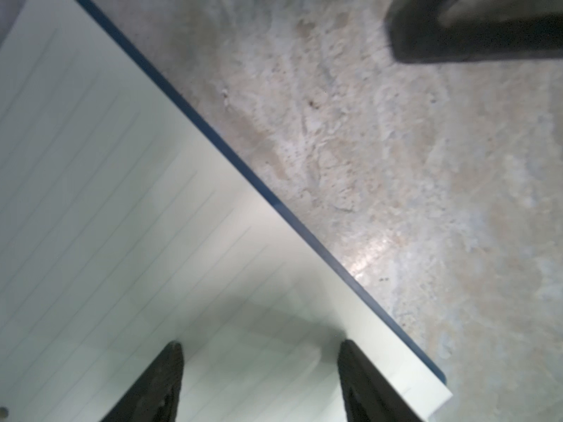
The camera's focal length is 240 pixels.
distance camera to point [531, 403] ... 106 mm
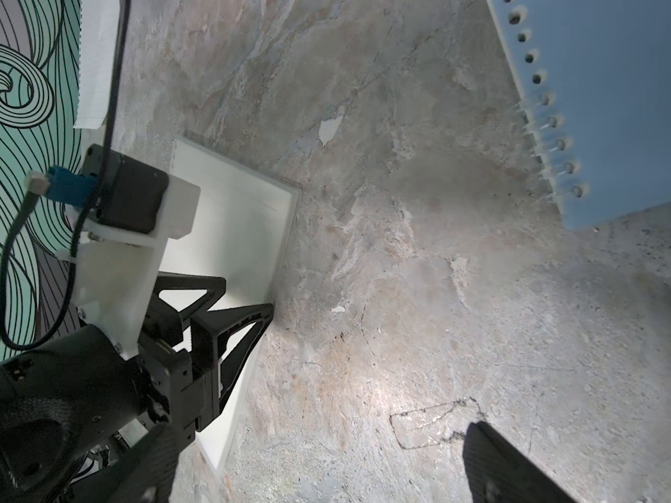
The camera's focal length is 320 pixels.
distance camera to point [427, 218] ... 177 mm
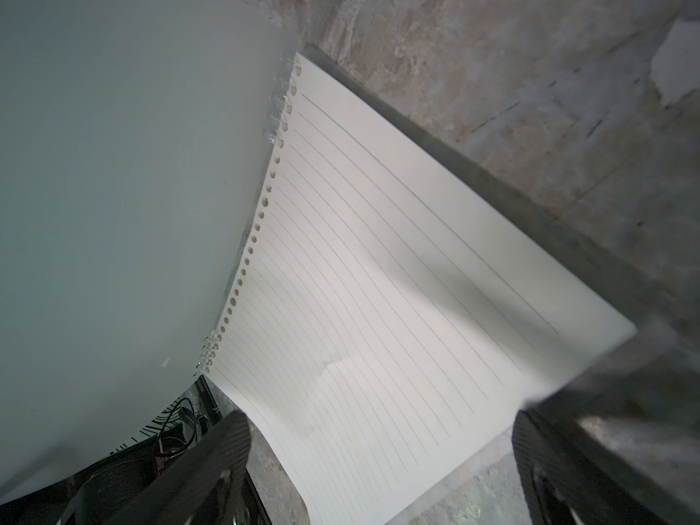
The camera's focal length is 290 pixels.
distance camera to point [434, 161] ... 106 mm
